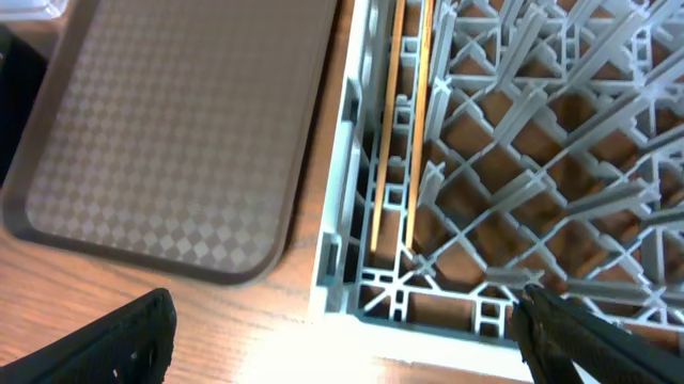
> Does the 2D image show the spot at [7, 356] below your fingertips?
Yes.
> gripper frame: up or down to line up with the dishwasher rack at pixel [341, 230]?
Down.
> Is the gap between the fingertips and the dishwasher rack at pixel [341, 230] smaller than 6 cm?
No.
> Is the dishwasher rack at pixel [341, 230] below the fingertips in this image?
No.
